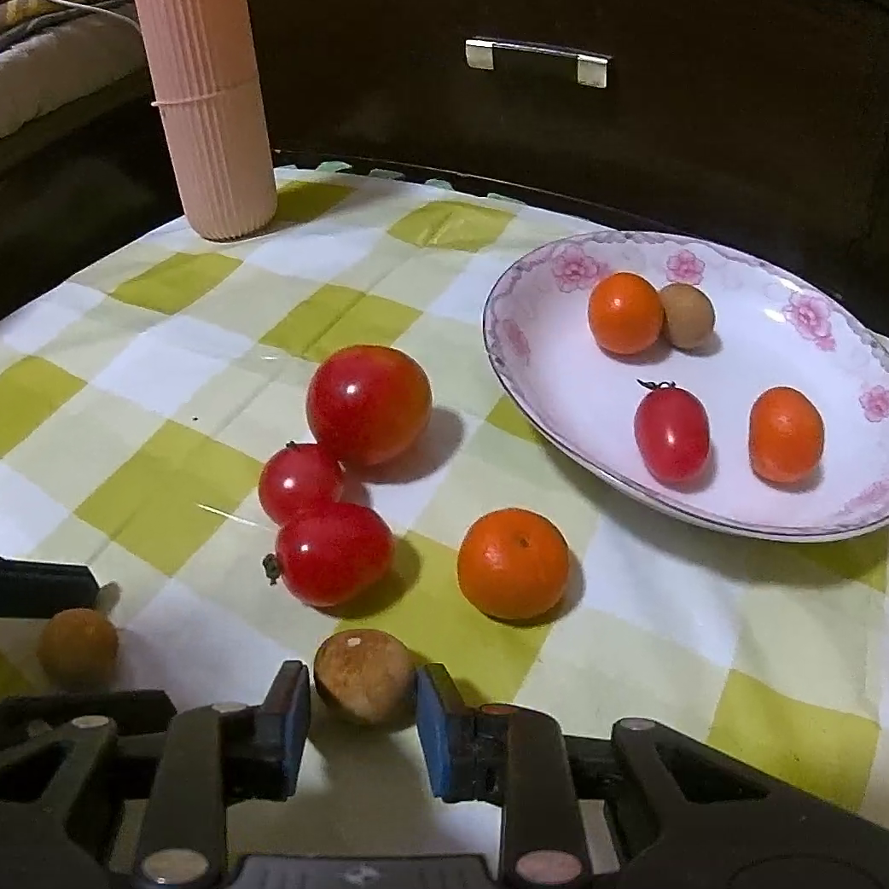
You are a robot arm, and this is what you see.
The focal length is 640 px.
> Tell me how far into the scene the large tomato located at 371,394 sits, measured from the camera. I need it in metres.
0.200 m or so.
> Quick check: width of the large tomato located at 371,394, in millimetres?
My estimate is 40 mm.
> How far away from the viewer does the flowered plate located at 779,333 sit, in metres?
About 0.238 m.
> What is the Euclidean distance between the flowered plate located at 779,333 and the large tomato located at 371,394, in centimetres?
Roughly 19.9 cm.
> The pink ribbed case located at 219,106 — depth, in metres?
Estimated at 0.277 m.
